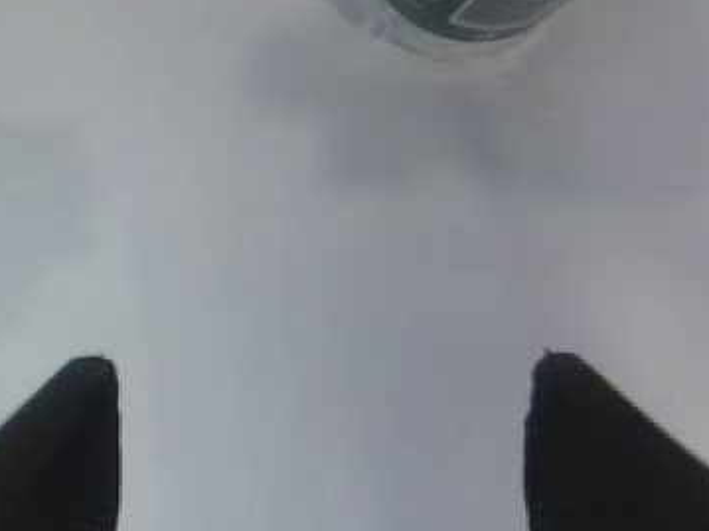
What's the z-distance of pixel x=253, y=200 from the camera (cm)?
About 26.3 cm from the camera.

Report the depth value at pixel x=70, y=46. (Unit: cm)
It's 25.7 cm away.

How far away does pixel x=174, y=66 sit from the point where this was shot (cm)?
I'd estimate 26.0 cm.

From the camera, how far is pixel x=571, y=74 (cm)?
Maybe 27.5 cm.

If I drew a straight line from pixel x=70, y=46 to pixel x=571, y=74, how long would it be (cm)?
Best guess: 14.0 cm.

